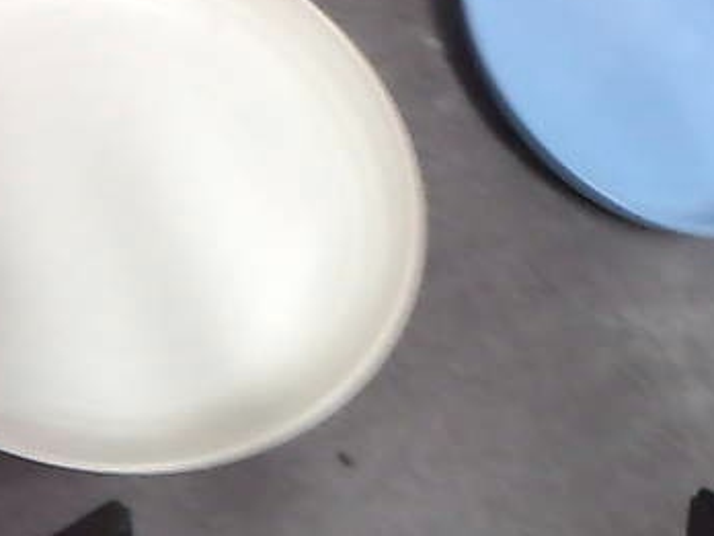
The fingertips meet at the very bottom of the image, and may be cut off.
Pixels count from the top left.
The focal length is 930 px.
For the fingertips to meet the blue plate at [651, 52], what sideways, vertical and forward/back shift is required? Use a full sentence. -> You'd move 11.5 centimeters to the right, 2.4 centimeters up and 36.5 centimeters forward.
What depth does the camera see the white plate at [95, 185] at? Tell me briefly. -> It's about 32.4 centimeters away.
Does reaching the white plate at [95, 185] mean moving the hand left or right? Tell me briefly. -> Left.
